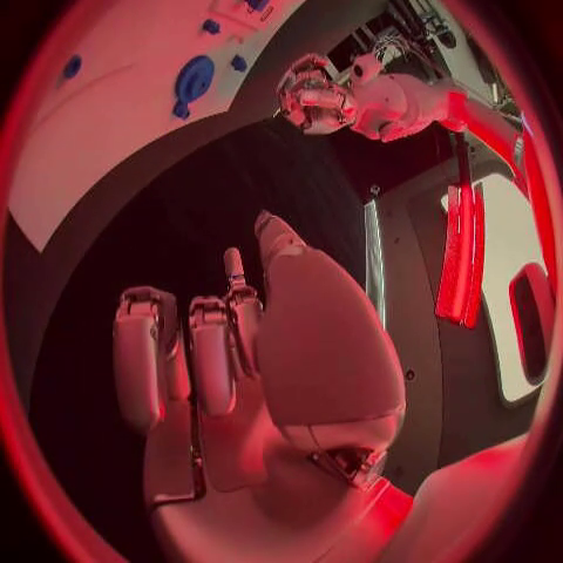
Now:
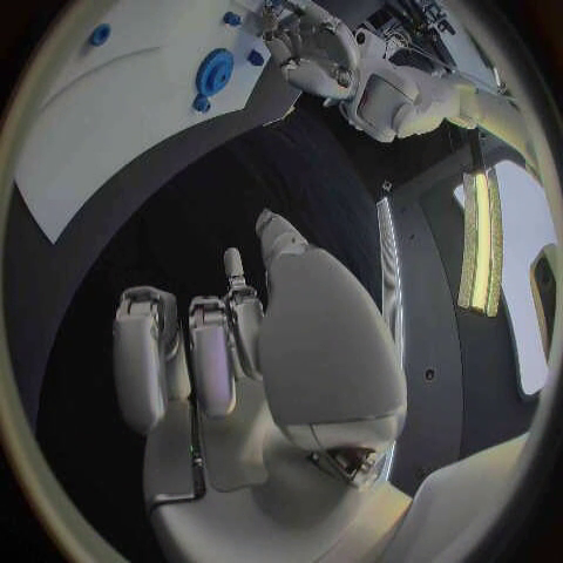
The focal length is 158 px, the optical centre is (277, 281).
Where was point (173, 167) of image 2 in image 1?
[154, 169]
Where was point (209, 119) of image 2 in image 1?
[191, 122]
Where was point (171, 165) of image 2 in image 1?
[153, 168]
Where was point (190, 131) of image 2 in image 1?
[172, 135]
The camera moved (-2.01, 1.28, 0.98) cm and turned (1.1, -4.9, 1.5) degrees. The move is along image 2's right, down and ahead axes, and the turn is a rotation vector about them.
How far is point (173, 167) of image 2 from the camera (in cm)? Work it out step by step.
Match in image 1: (154, 169)
Lens distortion: too large to triangulate
Depth ≈ 22.9 cm
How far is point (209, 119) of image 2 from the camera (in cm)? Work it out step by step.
Match in image 1: (191, 122)
Lens distortion: too large to triangulate
Depth ≈ 21.4 cm
